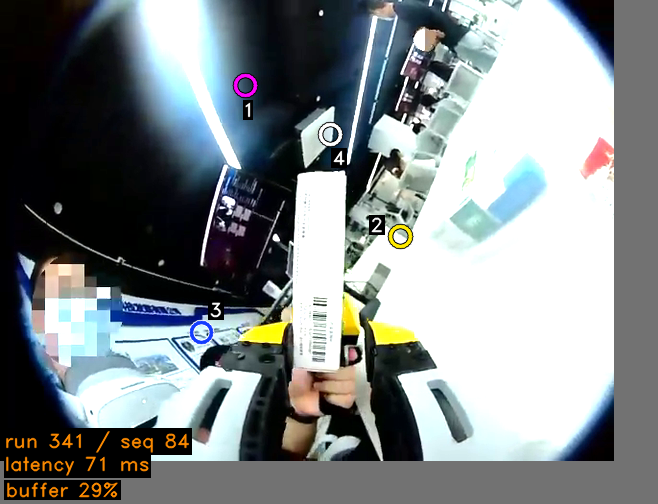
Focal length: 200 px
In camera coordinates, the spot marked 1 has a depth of 1.72 m.
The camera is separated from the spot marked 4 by 3.61 m.
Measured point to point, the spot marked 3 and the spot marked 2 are 2.59 m apart.
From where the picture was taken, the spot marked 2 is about 2.09 m away.
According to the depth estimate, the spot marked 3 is 1.90 m from the camera.
